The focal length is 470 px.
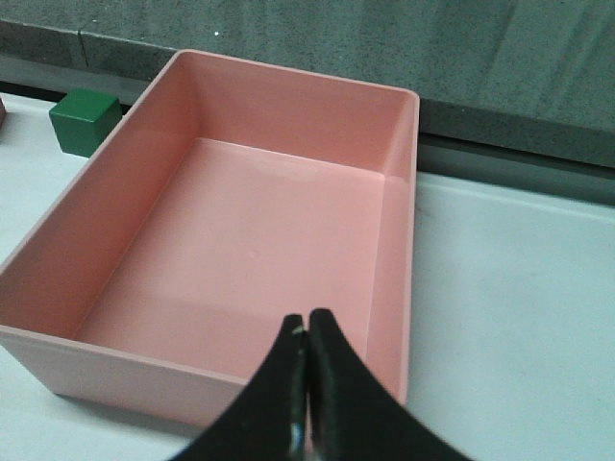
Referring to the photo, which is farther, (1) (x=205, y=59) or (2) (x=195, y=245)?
(1) (x=205, y=59)

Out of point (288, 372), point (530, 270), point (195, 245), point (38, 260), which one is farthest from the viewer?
point (530, 270)

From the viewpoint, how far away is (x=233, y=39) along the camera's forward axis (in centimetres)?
50.7

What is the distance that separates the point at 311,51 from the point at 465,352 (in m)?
0.338

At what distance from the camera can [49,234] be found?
0.308m

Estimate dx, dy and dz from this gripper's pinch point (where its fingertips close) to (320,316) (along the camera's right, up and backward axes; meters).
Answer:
(0.001, 0.009, 0.007)

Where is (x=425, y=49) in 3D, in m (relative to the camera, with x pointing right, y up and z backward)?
(0.137, 0.193, -0.541)

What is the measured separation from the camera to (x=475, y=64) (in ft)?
1.727

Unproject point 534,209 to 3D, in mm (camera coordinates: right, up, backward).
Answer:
(249, 10, -516)

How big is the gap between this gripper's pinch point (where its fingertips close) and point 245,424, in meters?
0.049

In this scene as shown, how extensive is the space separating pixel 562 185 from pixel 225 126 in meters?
0.375

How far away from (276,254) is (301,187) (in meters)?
0.096

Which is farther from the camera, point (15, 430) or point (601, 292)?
point (601, 292)

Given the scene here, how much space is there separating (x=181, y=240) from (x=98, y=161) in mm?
107

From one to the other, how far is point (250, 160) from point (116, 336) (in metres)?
0.234

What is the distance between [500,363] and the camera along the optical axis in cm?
38.2

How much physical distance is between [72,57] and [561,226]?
548 millimetres

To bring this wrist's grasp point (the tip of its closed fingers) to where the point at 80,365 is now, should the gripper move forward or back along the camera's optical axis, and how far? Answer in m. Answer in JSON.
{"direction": "forward", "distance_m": 0.155}

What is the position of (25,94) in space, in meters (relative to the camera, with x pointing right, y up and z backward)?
(-0.326, 0.146, -0.558)

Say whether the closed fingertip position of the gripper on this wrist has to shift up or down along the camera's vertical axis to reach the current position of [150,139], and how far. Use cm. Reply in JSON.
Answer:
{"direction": "up", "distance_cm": 10.4}

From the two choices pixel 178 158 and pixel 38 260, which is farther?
pixel 178 158

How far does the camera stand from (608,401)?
1.211ft

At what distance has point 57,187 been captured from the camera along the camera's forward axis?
1.507 feet

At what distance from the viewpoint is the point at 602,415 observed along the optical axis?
0.361 meters

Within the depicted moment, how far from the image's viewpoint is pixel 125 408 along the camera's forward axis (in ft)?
1.055

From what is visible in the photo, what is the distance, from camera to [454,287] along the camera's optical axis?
0.430 meters

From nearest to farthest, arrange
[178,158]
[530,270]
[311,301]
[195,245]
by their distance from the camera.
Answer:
[311,301], [195,245], [530,270], [178,158]
